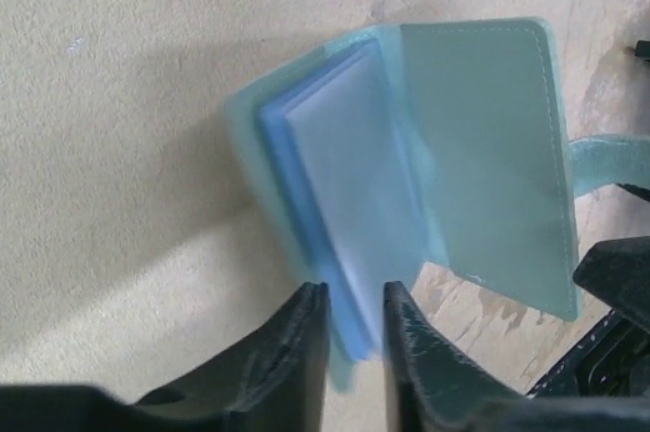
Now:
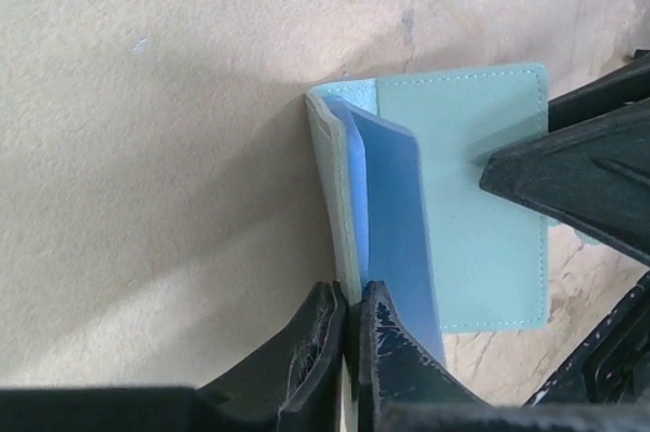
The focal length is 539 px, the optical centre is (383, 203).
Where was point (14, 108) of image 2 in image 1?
out of view
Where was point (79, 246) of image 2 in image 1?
[15, 253]
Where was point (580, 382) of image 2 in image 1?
[573, 385]
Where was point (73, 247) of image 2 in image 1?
[8, 255]
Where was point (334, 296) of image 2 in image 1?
on the gripper
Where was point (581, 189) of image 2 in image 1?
moved
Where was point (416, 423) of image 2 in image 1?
on the gripper
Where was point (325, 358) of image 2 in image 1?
on the gripper
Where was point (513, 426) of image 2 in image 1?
on the gripper
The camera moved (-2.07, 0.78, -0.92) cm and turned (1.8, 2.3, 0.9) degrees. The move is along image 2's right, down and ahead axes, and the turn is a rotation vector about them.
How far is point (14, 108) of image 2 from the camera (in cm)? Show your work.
Match in image 1: out of view, so can't triangulate
Estimated depth ~ 13.4 cm
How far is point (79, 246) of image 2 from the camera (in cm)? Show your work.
Match in image 1: (15, 253)
Lens distortion: small
With the camera's turn undone = (15, 253) rotated by (-1.8, -2.3, -0.9) degrees = (-18, 278)
Parallax in x = -18 - 79 = -97 px
Pixels from centre = -18 - 383 = -401 px
Depth = (focal length * move right - pixels from centre * move ahead) / parallax = (539 * (-2.07) - (-401) * (-0.92)) / (-97) = (-1115.73 - 368.92) / (-97) = -1484.65 / (-97) = 15.3 cm
